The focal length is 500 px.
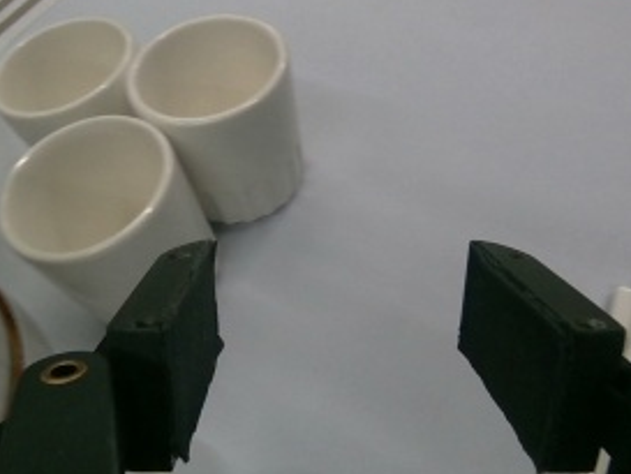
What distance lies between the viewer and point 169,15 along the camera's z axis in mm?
332

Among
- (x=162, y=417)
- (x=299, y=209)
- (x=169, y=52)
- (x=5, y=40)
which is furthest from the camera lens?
(x=5, y=40)

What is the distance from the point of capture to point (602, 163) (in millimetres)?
231

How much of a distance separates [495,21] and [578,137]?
0.308 feet

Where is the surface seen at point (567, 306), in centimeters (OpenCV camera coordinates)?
(3.6, 1.0, 7.4)

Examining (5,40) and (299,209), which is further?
(5,40)

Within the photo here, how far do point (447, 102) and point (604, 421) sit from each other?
21.5cm

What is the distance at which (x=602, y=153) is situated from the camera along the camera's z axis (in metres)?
0.234

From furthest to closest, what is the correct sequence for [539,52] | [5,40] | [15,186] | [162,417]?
[5,40] > [539,52] > [15,186] > [162,417]

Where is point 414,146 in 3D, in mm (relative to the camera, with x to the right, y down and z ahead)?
(48, -44, 248)

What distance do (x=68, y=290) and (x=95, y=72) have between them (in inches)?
4.71

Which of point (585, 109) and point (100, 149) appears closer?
point (100, 149)

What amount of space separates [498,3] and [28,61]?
25.5 centimetres

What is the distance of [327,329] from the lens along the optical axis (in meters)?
0.202

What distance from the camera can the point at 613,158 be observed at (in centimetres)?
23.2

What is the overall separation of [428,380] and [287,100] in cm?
11.9

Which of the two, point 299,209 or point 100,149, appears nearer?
point 100,149

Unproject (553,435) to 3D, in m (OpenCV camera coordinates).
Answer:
(0.034, 0.028, 0.072)

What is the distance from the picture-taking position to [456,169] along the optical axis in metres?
0.238

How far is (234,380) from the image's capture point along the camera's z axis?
0.195m

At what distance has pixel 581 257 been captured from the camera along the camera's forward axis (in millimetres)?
207

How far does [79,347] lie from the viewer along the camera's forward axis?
20.8 centimetres

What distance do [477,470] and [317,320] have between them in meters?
0.079
